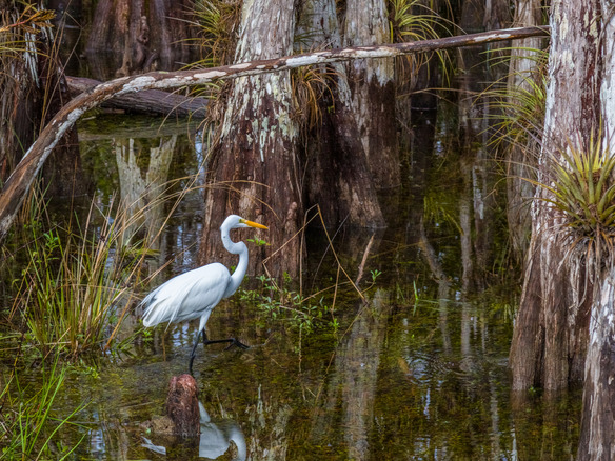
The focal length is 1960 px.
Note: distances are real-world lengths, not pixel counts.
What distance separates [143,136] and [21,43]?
7102 millimetres

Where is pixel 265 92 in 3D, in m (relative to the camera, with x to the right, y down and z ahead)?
(-0.31, -1.04, 14.69)

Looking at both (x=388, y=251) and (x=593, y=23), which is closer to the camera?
(x=593, y=23)

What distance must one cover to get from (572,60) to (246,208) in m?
5.32

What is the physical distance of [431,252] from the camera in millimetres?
16659

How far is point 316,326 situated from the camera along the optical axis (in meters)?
13.1

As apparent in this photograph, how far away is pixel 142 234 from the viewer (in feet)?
57.6

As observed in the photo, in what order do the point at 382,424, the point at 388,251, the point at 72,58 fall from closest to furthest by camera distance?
the point at 382,424 → the point at 388,251 → the point at 72,58

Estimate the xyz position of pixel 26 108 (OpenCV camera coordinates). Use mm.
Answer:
(-2503, -1085, 17488)

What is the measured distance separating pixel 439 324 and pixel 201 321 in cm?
192

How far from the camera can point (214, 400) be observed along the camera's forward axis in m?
10.9

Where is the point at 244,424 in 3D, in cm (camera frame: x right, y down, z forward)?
(-33, 102, 1029)

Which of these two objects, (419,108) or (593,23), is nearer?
(593,23)

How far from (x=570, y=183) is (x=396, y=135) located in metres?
11.8

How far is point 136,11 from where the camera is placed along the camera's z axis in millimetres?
33824

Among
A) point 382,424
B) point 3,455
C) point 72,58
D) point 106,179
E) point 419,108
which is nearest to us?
point 3,455

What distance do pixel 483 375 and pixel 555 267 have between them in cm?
143

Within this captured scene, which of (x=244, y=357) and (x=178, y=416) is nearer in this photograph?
(x=178, y=416)

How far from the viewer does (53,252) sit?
1561 cm

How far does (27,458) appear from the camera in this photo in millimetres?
8791

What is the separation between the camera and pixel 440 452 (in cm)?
970

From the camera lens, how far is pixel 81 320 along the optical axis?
11785mm

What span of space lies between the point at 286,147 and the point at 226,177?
1.70 ft
